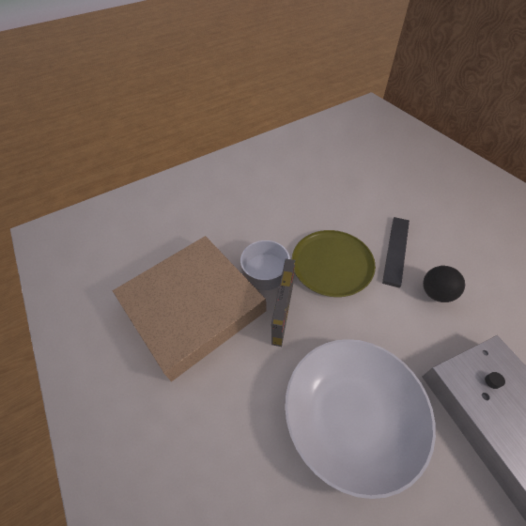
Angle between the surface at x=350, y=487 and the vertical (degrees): 39
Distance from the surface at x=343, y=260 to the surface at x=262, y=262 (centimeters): 14
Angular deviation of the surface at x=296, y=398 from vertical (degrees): 45
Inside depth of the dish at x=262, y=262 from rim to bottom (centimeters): 3
